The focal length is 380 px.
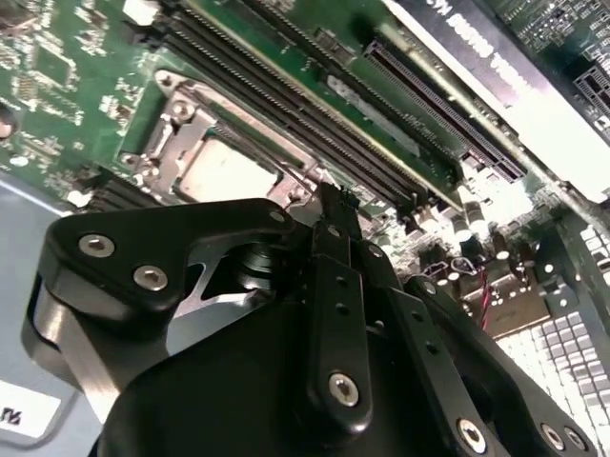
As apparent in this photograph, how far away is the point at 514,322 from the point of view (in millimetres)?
200

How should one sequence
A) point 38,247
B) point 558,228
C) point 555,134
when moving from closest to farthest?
1. point 555,134
2. point 558,228
3. point 38,247

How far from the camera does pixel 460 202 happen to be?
0.512 ft

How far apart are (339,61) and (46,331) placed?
0.133 m

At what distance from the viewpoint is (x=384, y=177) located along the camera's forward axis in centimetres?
18.0

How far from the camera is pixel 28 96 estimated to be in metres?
0.182

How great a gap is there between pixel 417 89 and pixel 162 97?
0.369 feet

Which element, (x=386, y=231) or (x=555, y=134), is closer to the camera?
(x=555, y=134)

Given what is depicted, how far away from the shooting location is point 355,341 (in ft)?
0.247

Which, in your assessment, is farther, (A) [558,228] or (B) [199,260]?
(A) [558,228]

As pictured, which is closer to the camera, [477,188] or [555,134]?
[555,134]

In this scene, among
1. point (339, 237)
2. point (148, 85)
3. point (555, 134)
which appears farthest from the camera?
point (148, 85)

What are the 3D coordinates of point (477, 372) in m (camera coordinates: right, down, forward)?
(0.044, 0.037, 0.094)

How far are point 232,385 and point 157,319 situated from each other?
0.062ft

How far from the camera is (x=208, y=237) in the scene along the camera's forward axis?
3.57 inches

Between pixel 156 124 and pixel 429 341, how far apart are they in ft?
0.505

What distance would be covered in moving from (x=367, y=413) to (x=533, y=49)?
0.141 metres

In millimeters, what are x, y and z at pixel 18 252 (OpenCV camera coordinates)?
(-157, 14, 205)

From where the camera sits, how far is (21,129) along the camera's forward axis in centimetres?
19.7

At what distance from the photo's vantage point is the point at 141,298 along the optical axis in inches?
2.65

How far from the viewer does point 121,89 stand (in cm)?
17.2

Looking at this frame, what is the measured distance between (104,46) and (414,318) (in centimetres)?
16.4

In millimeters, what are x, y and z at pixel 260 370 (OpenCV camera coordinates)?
(-8, 26, 68)
